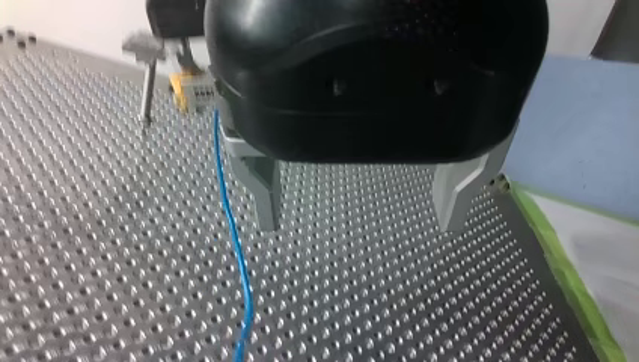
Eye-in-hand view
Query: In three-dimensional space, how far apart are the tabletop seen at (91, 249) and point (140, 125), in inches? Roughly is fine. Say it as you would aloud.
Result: Nine inches.
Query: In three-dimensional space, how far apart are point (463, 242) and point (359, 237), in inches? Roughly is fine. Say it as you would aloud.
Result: Six inches.
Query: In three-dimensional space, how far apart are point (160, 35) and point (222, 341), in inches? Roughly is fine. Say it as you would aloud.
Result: Nine inches.
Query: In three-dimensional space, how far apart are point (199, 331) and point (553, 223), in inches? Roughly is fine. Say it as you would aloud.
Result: Twenty-three inches.
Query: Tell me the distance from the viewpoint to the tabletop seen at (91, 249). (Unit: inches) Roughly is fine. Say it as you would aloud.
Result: Fifteen inches.
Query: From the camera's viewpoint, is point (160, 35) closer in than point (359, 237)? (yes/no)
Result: Yes.
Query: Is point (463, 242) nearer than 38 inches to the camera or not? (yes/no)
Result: Yes.
